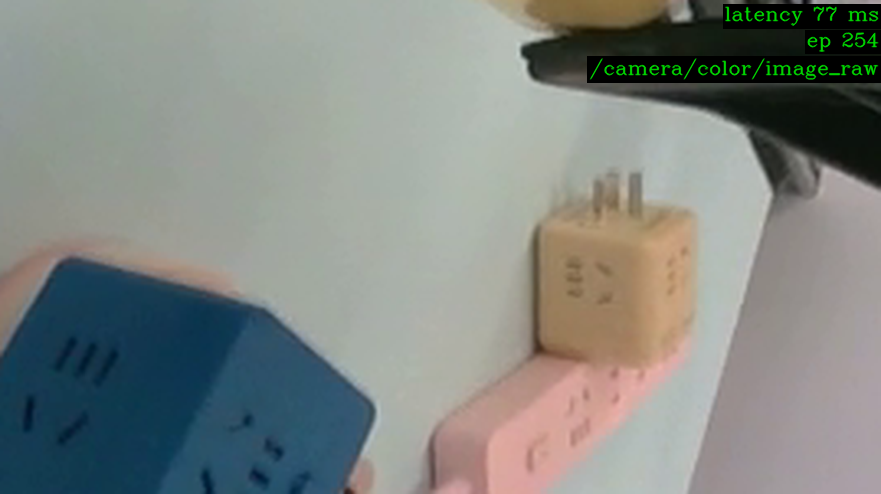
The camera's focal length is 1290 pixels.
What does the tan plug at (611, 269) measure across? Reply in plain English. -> Around 73 millimetres, I'd say.
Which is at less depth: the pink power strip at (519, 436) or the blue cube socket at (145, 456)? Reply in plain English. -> The blue cube socket, I think.
